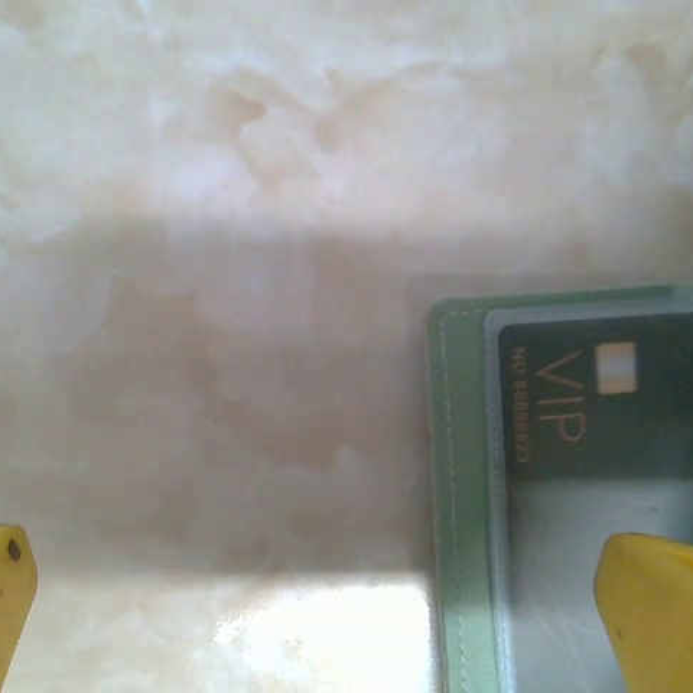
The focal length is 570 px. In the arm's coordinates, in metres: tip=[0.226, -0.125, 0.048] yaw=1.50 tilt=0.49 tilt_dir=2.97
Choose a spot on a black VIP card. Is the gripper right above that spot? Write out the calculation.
Black VIP card: at (611, 397)
Where the gripper would land: (306, 504)
Gap right in the picture ≈ 0.065 m
Gap up in the picture ≈ 0.026 m
Picture right, in the arm's axes = (cos(yaw), sin(yaw)) = (cos(1.50), sin(1.50)) = (0.071, 0.997)
Picture up, in the arm's axes = (-sin(yaw), cos(yaw)) = (-0.997, 0.071)
Move = gap right × picture right + gap up × picture up = 0.065 × (0.071, 0.997) + 0.026 × (-0.997, 0.071) = (-0.021, 0.067) m
Target = tip + move = (0.226, -0.125) + (-0.021, 0.067) = (0.205, -0.058) m
Length of the move = √((-0.021)² + 0.067²) = 0.070 m
Lined up (within 0.02 m)? 0.070 ≥ 0.02, so no
